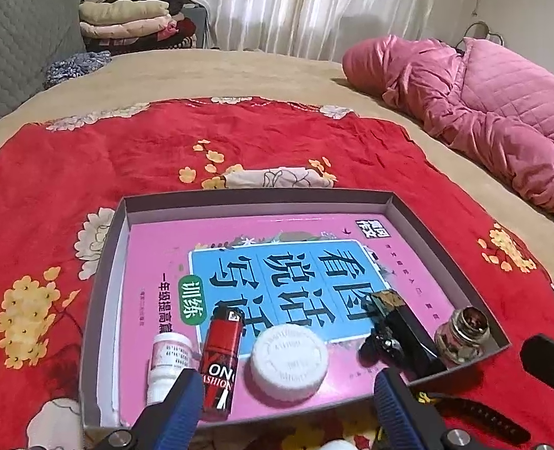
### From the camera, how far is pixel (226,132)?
around 486mm

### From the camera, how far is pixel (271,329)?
around 200mm

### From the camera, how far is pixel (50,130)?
around 480mm

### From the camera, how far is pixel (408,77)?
around 837mm

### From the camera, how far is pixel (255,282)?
around 258mm

